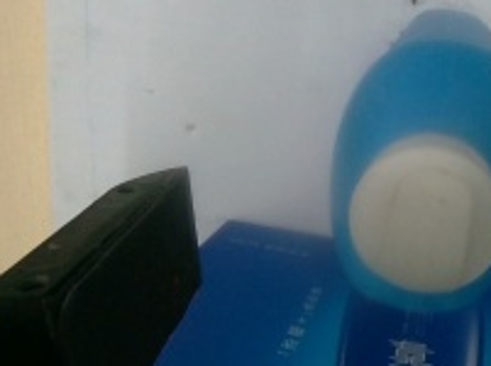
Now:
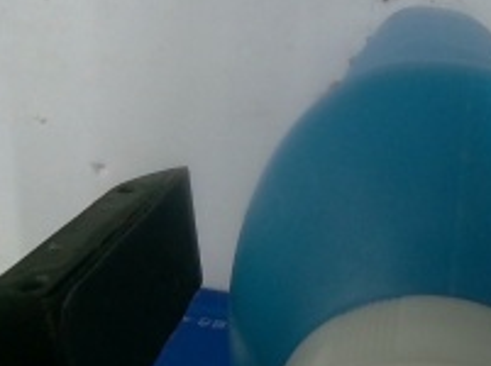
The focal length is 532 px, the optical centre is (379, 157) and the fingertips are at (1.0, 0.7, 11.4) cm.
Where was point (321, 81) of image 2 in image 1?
[364, 65]
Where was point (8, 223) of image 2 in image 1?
[118, 170]
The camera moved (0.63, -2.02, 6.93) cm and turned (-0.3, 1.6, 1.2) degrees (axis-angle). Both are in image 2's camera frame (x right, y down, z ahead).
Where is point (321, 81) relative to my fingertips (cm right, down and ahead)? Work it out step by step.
In image 1: (364, 65)
Lens distortion: small
With the camera's turn undone = (364, 65) rotated by (0.3, -1.6, -1.2) degrees = (347, 63)
Parallax in x = 347 - 321 = 26 px
Pixels from centre = 347 - 379 = -32 px
Depth = (focal length * move right - pixels from centre * move ahead) / parallax = (532 * 0.63 - (-32) * 6.93) / 26 = (335.16 - (-221.76)) / 26 = 556.92 / 26 = 21.4 cm
Right of the camera = (x - centre x) * depth / focal length = (321 - 379) * 21.4 / 532 = -2.3 cm
Down from the camera = (y - centre y) * depth / focal length = (81 - 157) * 21.4 / 532 = -3.1 cm
Offset = (right, down, depth) - fingertips = (-2.3, -3.1, 21.4) - (1.0, 0.7, 11.4) = (-3.3, -3.8, 10.0) cm
Between the fingers? no
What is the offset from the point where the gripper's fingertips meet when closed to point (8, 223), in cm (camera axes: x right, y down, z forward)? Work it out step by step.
In image 1: (118, 170)
Lens distortion: small
With the camera's turn undone = (118, 170) rotated by (0.3, -1.6, -1.2) degrees = (100, 173)
Parallax in x = 100 - 8 = 92 px
Pixels from centre = 100 - 379 = -279 px
Depth = (focal length * move right - pixels from centre * move ahead) / parallax = (532 * 0.63 - (-279) * 6.93) / 92 = (335.16 - (-1933.47)) / 92 = 2268.63 / 92 = 24.7 cm
Right of the camera ~ -17.4 cm
Down from the camera ~ 3.1 cm
Offset = (right, down, depth) - fingertips = (-17.4, 3.1, 24.7) - (1.0, 0.7, 11.4) = (-18.4, 2.4, 13.3) cm
Between the fingers? no
